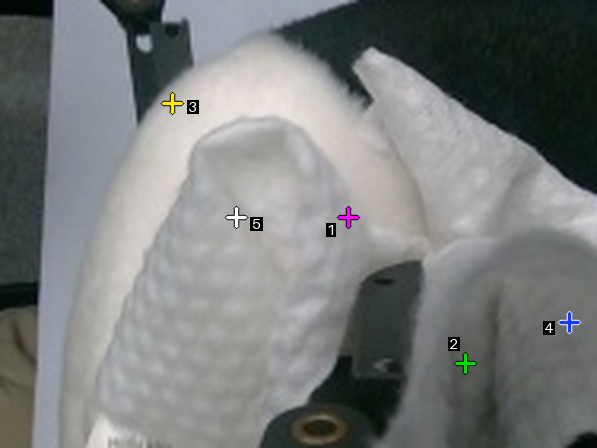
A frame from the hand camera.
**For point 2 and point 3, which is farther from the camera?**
point 3

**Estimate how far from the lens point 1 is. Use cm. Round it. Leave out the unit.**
11

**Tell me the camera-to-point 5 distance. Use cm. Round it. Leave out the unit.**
10

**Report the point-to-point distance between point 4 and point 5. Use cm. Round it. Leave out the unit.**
5

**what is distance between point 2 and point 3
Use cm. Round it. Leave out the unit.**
8

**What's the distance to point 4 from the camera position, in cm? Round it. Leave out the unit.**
8

